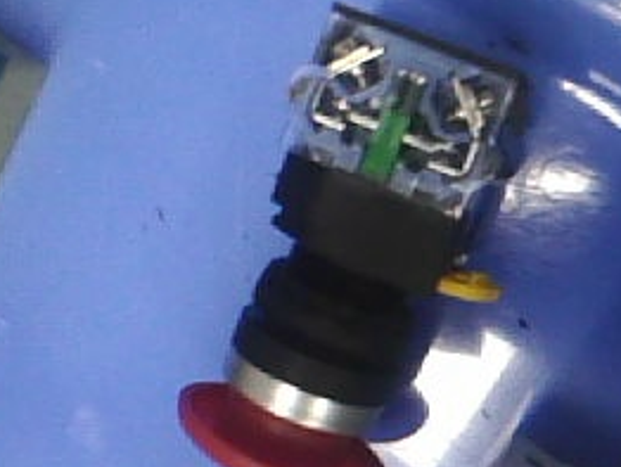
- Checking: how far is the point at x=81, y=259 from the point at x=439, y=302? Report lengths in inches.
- About 3.0 inches
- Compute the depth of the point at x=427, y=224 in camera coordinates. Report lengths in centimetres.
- About 18.5 centimetres
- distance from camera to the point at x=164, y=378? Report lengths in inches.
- About 9.5 inches
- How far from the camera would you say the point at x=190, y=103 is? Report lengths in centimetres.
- About 23.3 centimetres
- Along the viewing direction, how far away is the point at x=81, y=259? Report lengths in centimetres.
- About 24.3 centimetres
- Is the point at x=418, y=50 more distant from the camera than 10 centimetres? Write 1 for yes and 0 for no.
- 1
